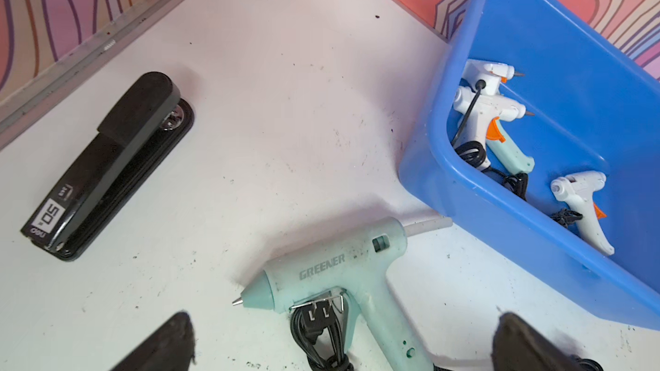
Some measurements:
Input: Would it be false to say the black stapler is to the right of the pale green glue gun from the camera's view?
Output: yes
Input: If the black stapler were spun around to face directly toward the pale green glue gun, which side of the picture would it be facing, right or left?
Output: right
